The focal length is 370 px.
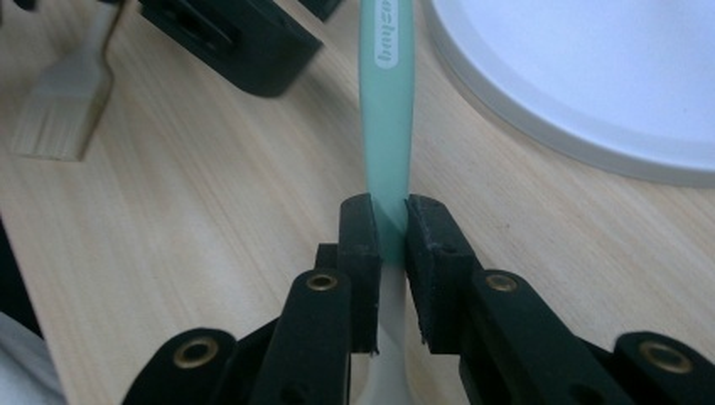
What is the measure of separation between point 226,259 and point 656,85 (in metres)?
0.175

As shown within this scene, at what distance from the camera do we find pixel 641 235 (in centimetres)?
13.0

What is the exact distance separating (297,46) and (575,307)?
12.2cm

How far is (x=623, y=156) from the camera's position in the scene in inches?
5.07

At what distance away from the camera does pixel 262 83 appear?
9.8cm

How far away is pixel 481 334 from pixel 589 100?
0.117 m

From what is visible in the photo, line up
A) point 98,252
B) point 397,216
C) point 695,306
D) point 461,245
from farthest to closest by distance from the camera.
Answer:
point 98,252 > point 695,306 > point 397,216 > point 461,245

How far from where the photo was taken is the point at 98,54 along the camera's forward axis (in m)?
0.173

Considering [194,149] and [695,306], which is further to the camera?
[194,149]

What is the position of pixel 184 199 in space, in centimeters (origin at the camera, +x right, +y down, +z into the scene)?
(-7.0, -0.1, 14.8)

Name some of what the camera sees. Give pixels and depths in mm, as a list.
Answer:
- pale-bristled brush [61, 110]: 161 mm

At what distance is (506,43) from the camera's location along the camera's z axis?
5.86 inches

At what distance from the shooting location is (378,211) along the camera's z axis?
0.094m

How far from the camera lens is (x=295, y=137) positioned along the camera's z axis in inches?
6.05

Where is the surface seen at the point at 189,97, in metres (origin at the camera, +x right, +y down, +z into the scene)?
(-0.075, -0.048, 0.165)

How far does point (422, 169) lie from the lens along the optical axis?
145 mm

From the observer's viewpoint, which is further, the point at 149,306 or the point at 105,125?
the point at 105,125

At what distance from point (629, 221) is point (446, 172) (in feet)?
0.223
